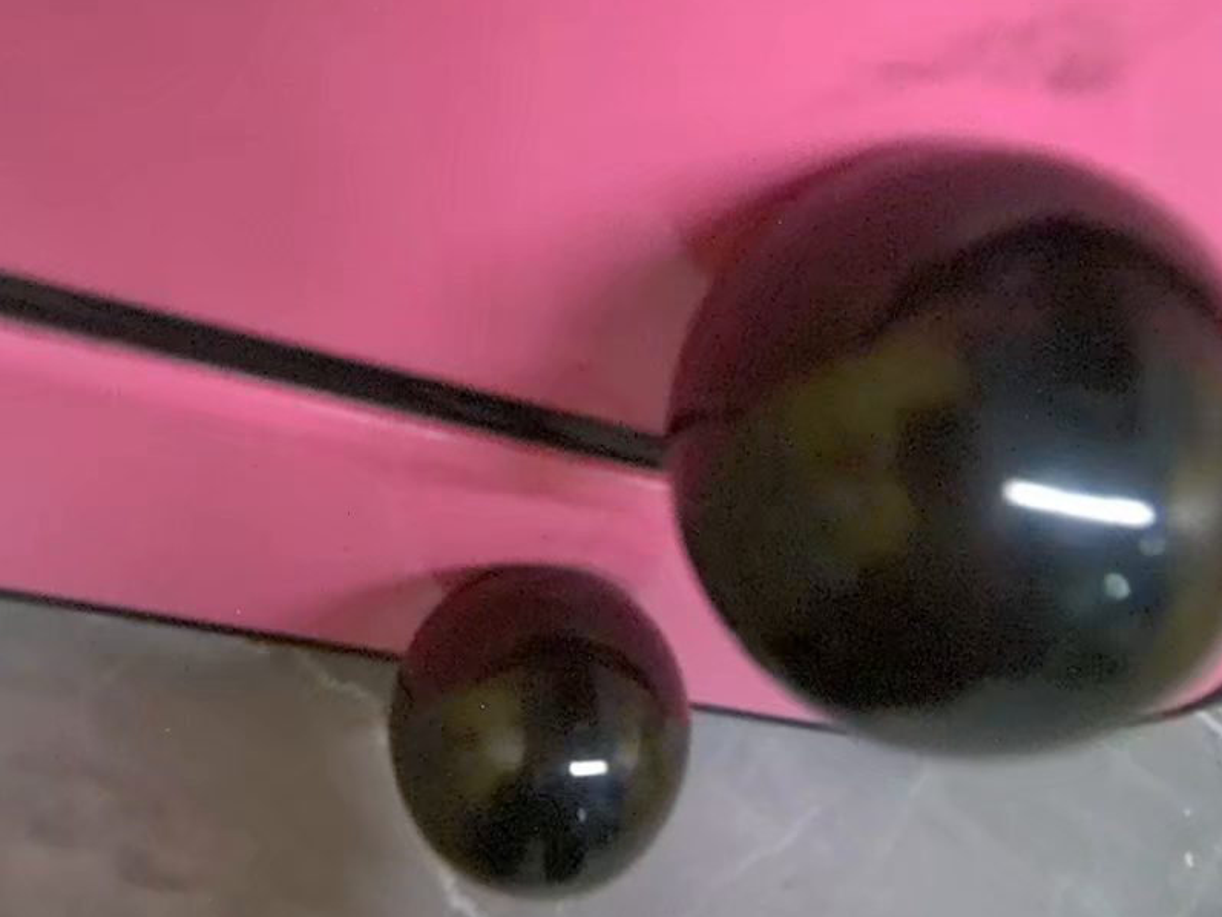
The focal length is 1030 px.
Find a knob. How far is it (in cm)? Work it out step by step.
Pixel: (537, 709)
Edges: (391, 707), (686, 753)
Apparent size = sqrt((686 - 391)**2 + (753 - 707)**2) = 299 px
Real size ~ 2.9 cm
Distance from the camera = focal length * real size / apparent size = 1030 * 2.9 / 299 = 10.0 cm
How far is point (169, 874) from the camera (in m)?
0.117
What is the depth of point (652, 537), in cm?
9.8
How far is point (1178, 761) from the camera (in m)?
0.183
